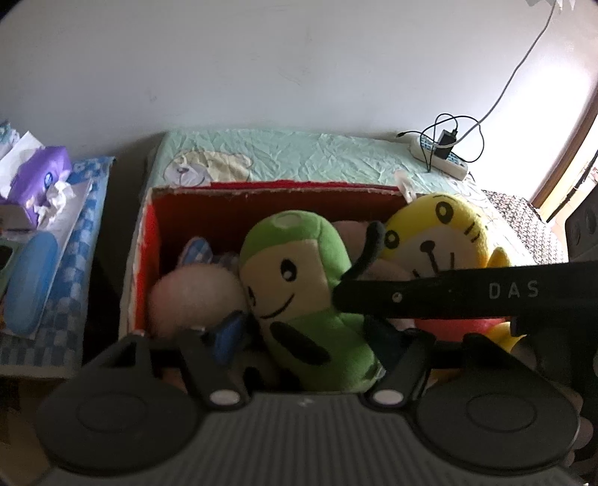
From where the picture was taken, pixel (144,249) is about 15.6 cm away.
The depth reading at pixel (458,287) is 10.0 cm.
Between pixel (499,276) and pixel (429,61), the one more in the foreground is pixel (499,276).
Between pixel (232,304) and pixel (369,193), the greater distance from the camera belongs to pixel (369,193).
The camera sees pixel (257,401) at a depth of 5.9 cm.
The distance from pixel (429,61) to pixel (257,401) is 73.5 cm.
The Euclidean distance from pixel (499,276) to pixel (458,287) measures 1.8 cm.
